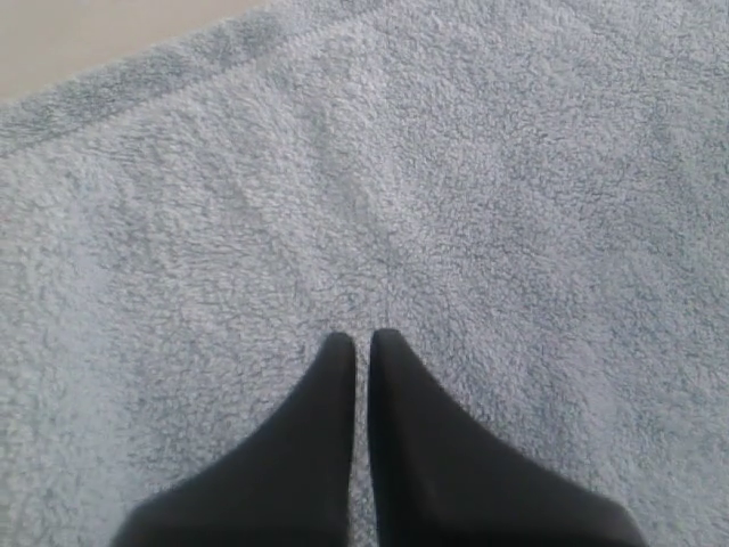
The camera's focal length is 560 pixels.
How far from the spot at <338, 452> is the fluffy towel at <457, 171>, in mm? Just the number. 147
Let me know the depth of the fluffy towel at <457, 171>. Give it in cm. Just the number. 20.3
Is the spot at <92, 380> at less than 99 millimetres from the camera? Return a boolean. false
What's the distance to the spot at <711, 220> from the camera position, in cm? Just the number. 21.6
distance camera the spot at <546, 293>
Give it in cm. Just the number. 19.2
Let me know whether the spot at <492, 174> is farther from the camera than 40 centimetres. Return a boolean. false
